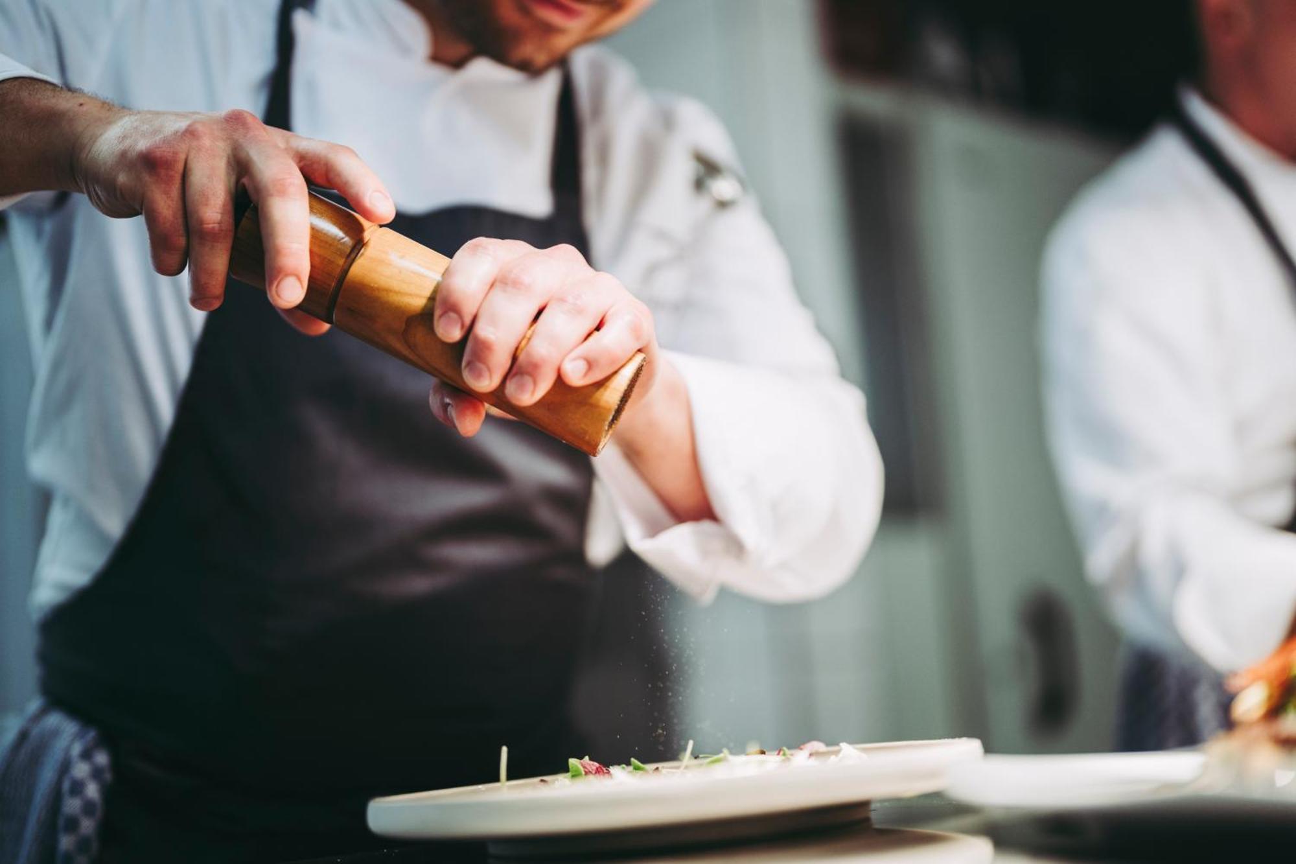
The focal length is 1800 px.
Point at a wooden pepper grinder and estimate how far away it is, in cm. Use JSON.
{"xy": [400, 314], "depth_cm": 85.5}
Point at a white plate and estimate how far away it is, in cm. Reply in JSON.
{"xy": [669, 795], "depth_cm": 78.0}
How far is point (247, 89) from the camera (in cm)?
105.5
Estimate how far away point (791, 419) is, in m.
1.146
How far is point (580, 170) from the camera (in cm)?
118.5
